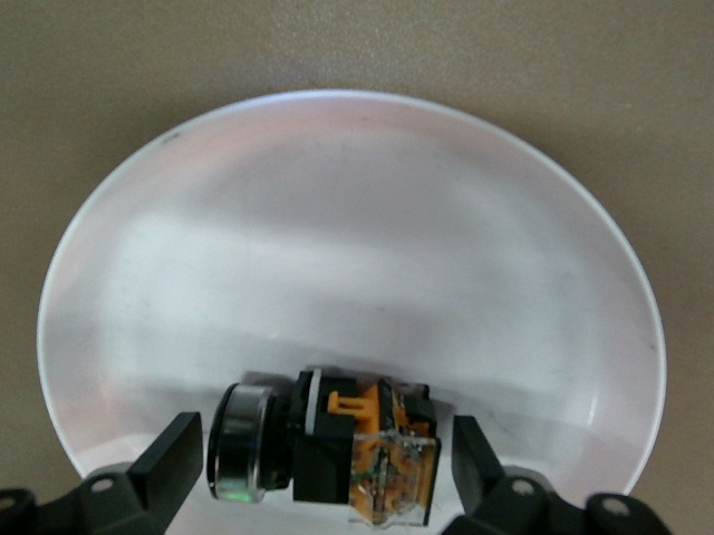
Prompt: What is the depth value of the point at (283, 104)?
Response: 0.101 metres

Prompt: Check which of the point at (582, 455) and the point at (625, 263) is farther from the camera.
Response: The point at (582, 455)

Prompt: Q: distance between the point at (283, 104) and the point at (32, 354)?
Response: 0.134 metres

Prompt: What's the z-distance of the point at (32, 354) from the camera?
Response: 0.155 metres

